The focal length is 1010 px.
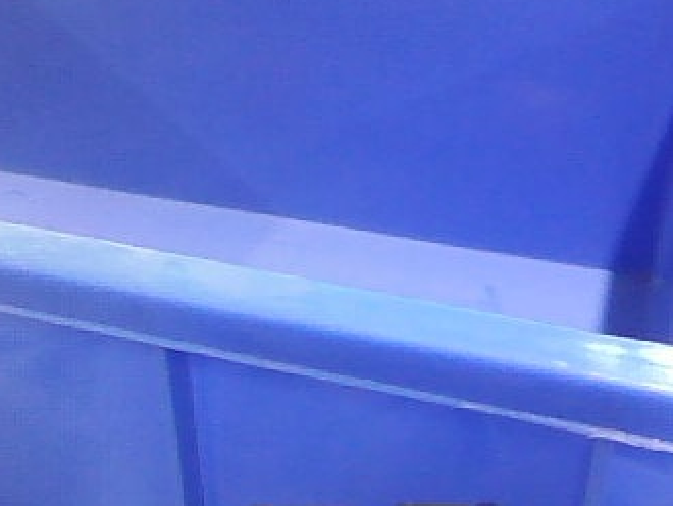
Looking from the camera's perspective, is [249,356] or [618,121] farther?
[618,121]

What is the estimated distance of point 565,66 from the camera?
50.6 centimetres

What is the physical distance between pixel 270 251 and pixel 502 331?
366 mm

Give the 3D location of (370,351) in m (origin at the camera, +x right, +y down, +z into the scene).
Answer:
(0.007, 0.021, 0.209)

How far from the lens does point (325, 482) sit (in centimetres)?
24.4

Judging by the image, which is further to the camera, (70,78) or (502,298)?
(70,78)

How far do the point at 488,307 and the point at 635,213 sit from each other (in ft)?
0.30

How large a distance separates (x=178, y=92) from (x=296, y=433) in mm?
380

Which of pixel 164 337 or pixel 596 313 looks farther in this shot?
pixel 596 313

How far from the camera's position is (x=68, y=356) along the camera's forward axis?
24.7cm

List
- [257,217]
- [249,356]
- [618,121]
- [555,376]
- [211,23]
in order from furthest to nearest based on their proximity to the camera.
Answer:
[257,217]
[211,23]
[618,121]
[249,356]
[555,376]

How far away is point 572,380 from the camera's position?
0.20m

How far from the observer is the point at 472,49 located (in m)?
0.52

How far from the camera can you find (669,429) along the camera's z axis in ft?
0.64

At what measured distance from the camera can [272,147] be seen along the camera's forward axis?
0.58m

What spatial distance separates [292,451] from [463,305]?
0.942ft

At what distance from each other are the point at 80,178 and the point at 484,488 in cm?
45.9

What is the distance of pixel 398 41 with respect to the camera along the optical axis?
0.53 metres

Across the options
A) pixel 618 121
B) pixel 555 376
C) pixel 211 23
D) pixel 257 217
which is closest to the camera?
pixel 555 376

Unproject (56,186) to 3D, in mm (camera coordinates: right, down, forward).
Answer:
(-171, -40, 633)

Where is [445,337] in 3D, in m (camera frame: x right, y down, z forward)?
(0.022, 0.017, 0.205)

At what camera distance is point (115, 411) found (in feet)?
0.83

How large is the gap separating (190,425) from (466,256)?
333 millimetres
